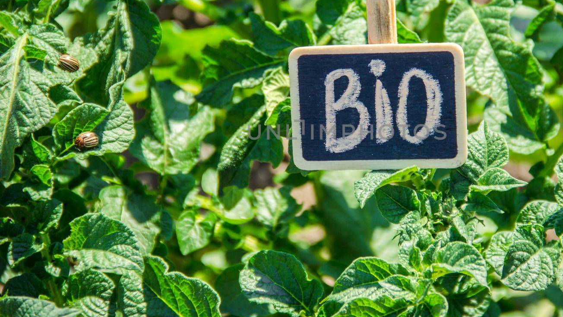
The distance from the camera to the green leaf seen at 498,60 comes out to 40.7 centimetres.
The depth of the wooden clip peg is 36.1 centimetres.
Taking its longest dimension, the white wooden frame measures about 7.4 centimetres.
The 3D distance between the white wooden frame seen at 382,163 and the small chalkboard sign seen at 378,97 comes to 2.8 centimetres.
